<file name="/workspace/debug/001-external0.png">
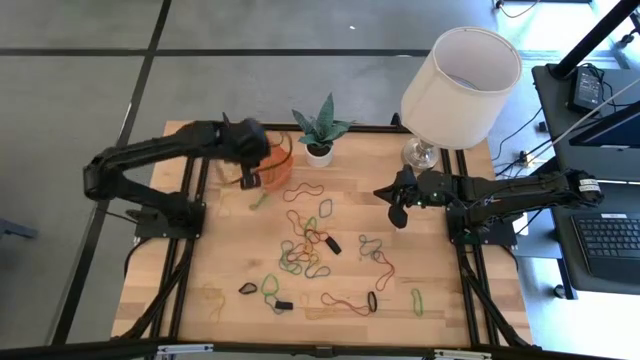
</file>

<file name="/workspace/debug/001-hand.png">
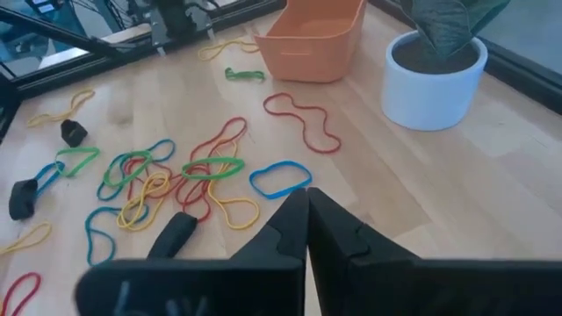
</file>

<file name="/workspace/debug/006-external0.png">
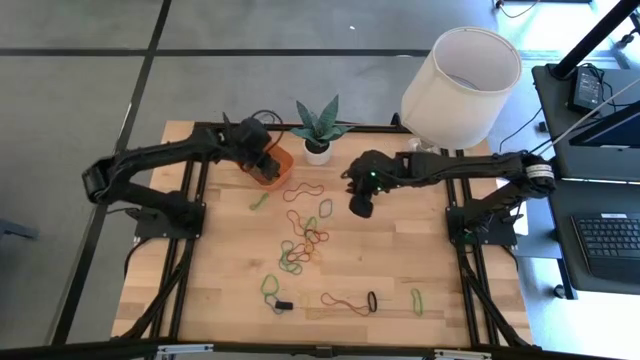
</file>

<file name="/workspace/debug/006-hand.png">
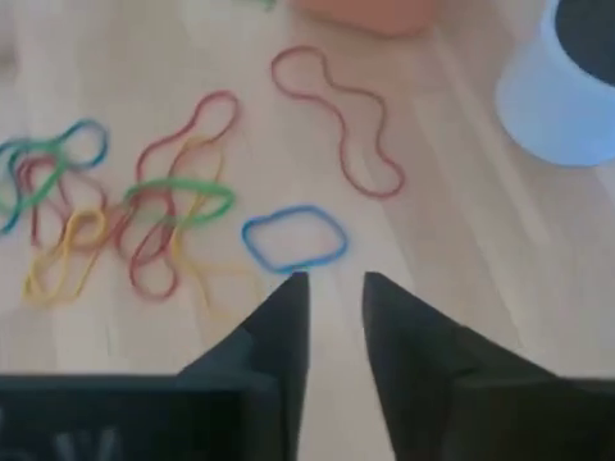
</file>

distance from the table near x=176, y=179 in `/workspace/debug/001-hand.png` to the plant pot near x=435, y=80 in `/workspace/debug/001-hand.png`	12.1 inches
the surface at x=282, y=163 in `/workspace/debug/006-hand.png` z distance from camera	11.7 inches
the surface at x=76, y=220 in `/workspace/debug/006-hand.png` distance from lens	11.3 inches
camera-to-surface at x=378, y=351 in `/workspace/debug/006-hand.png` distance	3.6 inches
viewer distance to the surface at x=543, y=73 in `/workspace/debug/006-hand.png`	9.5 inches
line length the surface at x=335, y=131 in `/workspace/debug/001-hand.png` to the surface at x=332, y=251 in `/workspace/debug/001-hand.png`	11.4 inches
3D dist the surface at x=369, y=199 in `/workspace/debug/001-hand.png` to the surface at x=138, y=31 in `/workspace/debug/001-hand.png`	25.2 inches
